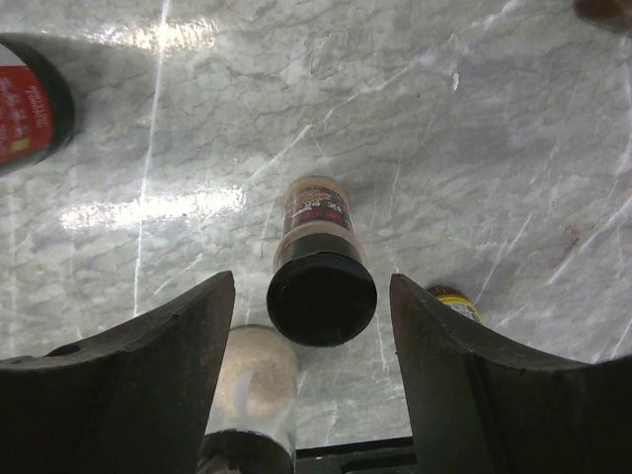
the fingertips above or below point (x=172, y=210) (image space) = below
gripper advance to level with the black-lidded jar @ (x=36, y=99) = 77 millimeters
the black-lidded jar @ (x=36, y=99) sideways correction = left: 127 millimeters
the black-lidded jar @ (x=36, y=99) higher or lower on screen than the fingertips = higher
